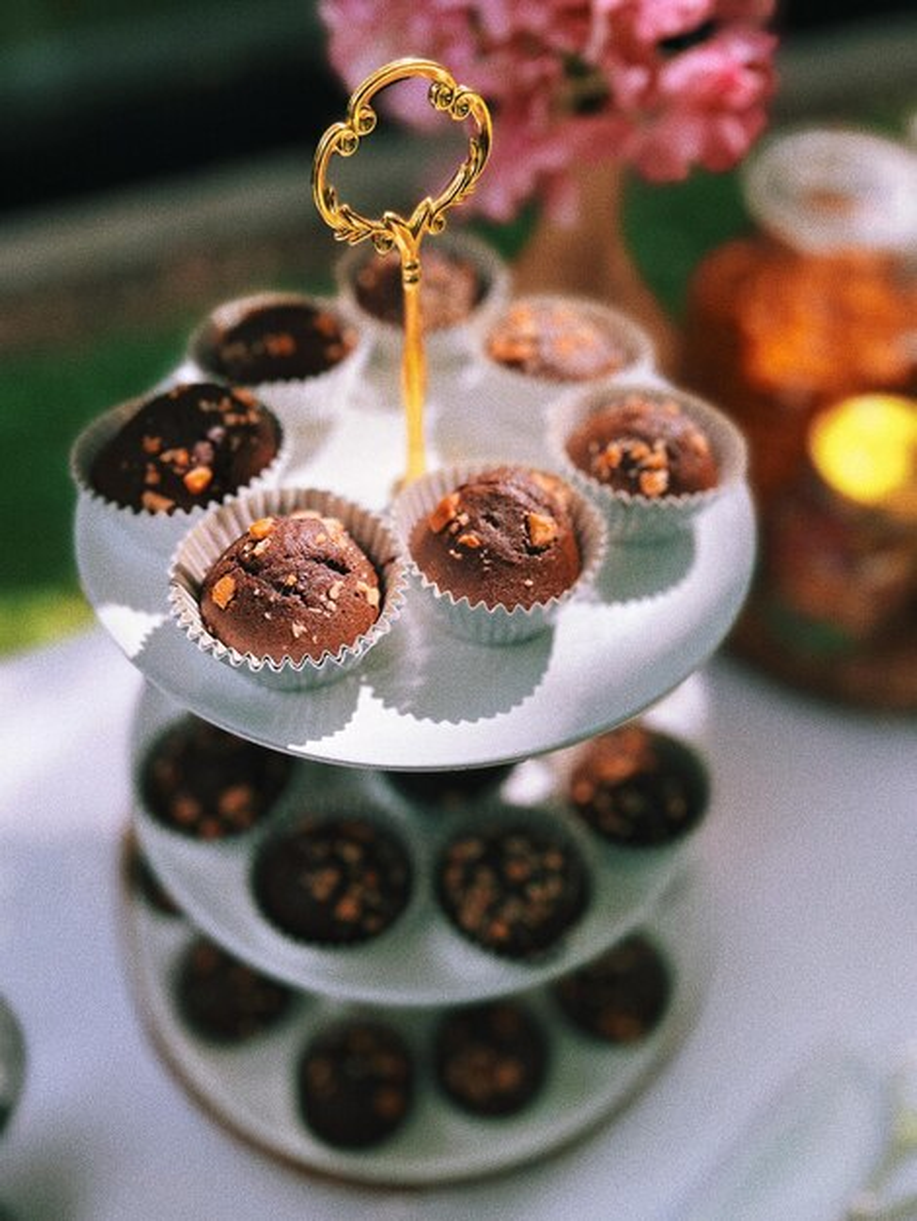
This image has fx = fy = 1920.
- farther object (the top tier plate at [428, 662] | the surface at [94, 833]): the surface at [94, 833]
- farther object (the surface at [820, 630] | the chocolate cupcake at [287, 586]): the surface at [820, 630]
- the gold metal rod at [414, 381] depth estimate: 0.602 m
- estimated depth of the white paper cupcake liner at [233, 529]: 0.599 m
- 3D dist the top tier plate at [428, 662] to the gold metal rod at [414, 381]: 0.089 m
